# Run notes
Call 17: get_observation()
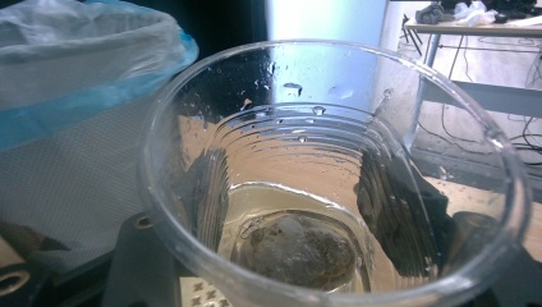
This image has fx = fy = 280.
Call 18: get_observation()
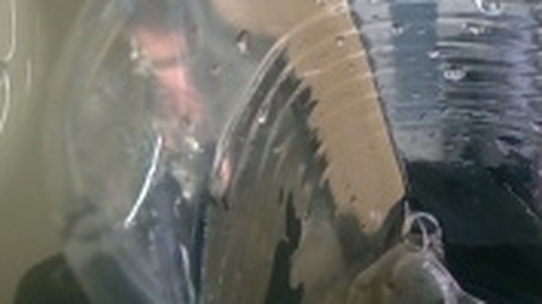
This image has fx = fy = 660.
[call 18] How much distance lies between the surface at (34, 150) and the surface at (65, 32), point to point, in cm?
3cm
